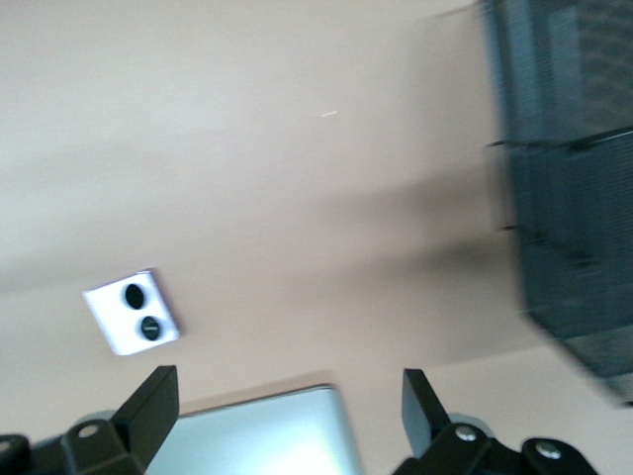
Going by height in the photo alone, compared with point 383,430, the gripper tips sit higher.
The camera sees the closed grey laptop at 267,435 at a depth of 46 centimeters.
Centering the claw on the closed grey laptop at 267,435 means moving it 5 centimeters to the left and 21 centimeters down.
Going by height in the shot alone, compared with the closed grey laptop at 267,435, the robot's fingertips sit higher.
